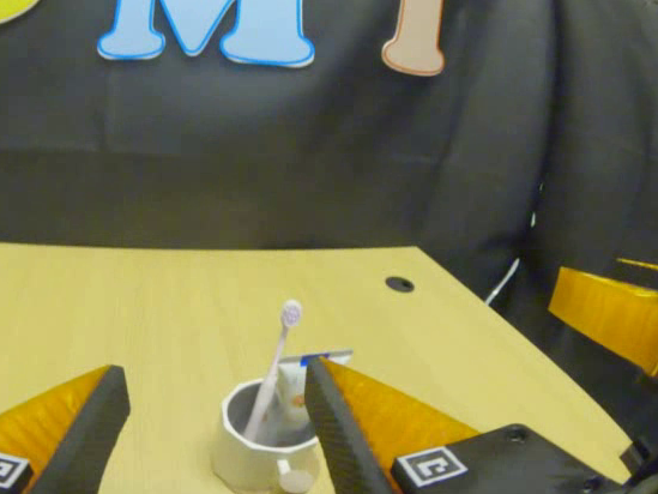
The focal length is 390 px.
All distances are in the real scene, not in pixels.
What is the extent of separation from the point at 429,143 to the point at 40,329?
76.5 cm

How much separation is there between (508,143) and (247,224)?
2.073ft

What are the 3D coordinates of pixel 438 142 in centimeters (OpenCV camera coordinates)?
(23.4, -23.1, 74.2)

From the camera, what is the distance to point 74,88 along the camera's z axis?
1.560ft

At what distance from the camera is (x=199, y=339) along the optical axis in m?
0.466

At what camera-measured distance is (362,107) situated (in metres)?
0.665

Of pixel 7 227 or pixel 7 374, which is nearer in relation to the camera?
pixel 7 374

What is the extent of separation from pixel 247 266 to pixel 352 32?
51.9cm

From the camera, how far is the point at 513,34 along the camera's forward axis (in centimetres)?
66.4

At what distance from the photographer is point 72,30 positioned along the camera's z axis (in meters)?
0.424

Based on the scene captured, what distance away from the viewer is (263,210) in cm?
71.0

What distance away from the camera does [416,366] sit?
20.17 inches

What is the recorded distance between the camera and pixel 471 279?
38.51 inches

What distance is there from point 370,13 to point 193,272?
2.023 feet

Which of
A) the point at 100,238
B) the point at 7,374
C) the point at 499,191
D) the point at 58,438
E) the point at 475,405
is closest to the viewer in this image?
the point at 58,438

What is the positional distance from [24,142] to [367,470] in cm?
71.4

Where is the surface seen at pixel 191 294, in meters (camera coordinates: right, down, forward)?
(-0.205, 0.085, 0.551)

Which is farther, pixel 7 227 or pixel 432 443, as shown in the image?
pixel 7 227

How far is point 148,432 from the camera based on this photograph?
31.3 centimetres

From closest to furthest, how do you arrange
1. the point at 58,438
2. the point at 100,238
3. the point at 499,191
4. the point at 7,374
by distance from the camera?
the point at 58,438 < the point at 7,374 < the point at 100,238 < the point at 499,191

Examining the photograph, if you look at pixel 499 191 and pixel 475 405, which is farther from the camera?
pixel 499 191

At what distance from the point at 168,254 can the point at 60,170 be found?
10.47 inches

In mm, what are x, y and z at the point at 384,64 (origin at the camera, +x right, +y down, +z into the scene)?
(123, -370, 631)
